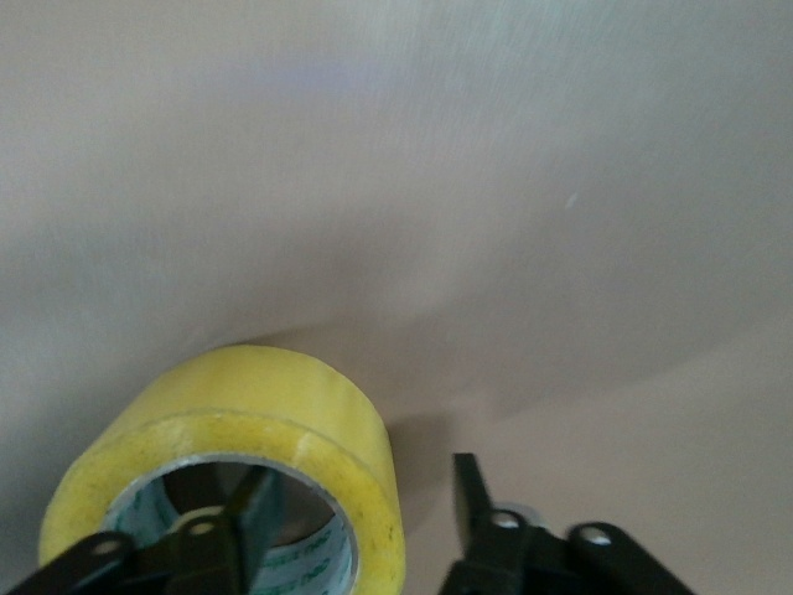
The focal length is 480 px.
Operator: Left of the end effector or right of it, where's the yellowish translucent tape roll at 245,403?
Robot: left
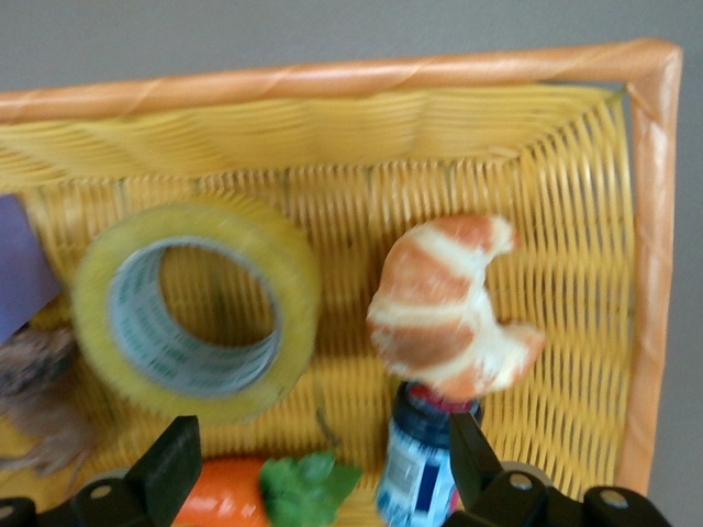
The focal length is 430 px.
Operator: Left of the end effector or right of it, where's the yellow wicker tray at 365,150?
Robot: right
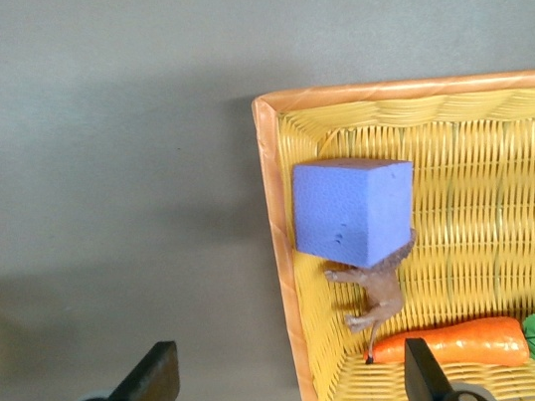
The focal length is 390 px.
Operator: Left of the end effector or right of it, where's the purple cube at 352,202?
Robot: right
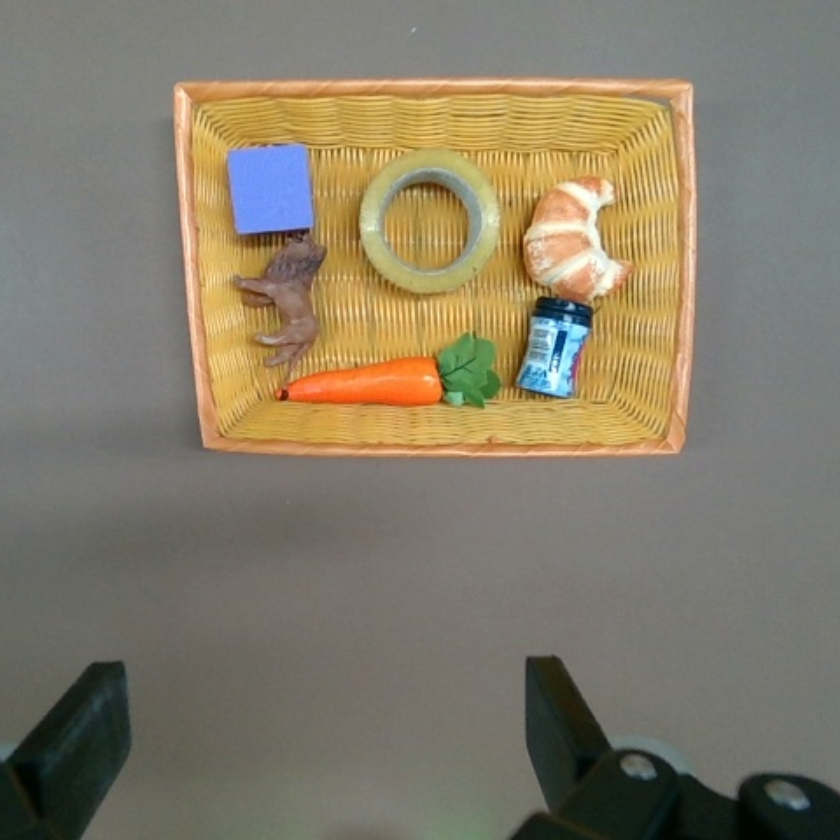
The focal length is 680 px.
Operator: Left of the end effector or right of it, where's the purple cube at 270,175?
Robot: left
